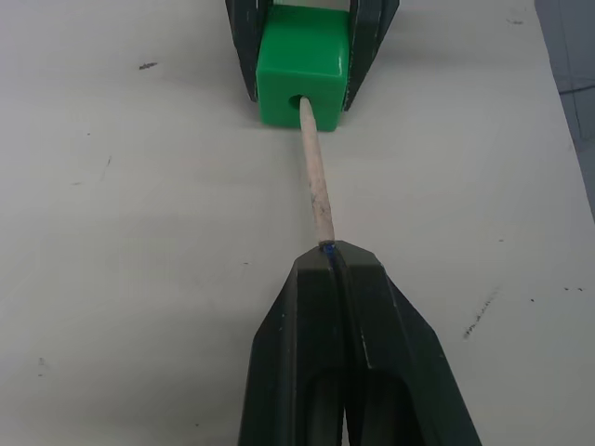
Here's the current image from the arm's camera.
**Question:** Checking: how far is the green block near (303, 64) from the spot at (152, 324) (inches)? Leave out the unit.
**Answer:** 3.8

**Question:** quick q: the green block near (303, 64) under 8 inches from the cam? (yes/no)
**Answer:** Yes

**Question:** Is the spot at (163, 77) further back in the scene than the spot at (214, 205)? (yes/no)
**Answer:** Yes

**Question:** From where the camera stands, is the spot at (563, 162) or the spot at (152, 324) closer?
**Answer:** spot at (152, 324)

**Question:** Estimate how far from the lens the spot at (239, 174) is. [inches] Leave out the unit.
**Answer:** 5.3

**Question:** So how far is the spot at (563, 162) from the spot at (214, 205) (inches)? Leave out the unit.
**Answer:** 5.3

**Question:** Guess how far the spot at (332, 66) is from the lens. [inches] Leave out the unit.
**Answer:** 4.7

